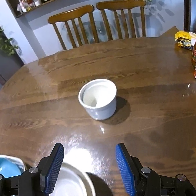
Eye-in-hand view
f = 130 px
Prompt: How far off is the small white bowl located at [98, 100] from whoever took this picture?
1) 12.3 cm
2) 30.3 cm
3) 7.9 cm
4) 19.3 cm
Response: 2

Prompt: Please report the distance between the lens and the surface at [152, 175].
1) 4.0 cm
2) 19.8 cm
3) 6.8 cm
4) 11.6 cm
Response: 3

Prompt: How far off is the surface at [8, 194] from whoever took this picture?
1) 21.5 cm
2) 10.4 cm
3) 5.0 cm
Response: 3

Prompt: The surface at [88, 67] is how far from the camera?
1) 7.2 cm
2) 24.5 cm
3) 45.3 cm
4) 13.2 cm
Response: 3

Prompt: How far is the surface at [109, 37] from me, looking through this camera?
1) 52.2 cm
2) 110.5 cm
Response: 2

